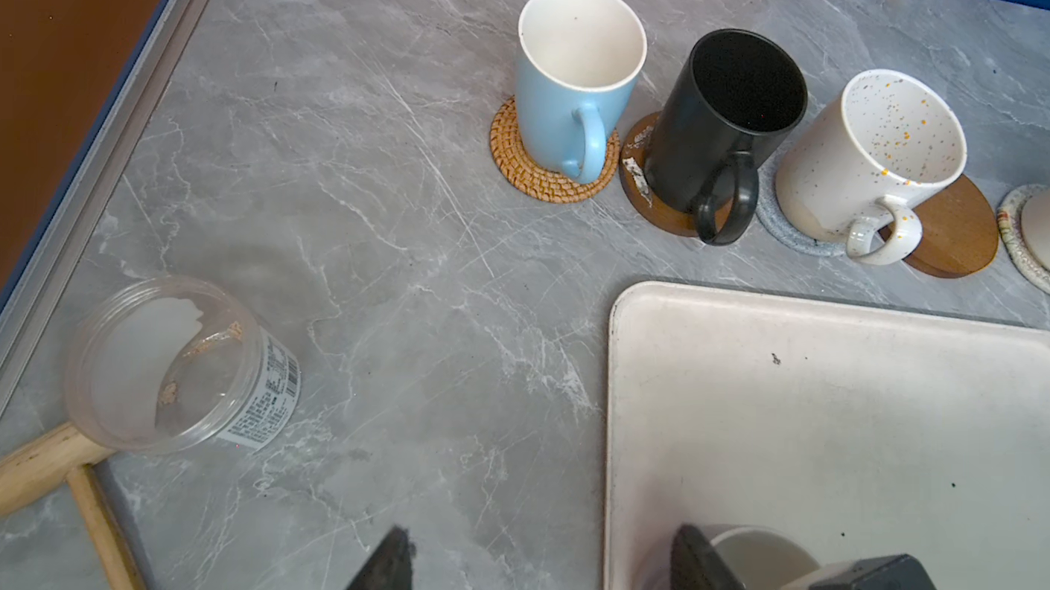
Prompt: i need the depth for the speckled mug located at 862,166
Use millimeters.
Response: Around 324mm

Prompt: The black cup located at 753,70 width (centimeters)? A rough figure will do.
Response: Around 7cm

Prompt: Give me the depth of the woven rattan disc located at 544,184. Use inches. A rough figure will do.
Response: Around 16in

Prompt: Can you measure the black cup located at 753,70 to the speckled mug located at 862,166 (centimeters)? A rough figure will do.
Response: Around 10cm

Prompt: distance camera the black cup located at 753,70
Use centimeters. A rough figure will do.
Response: Around 35cm

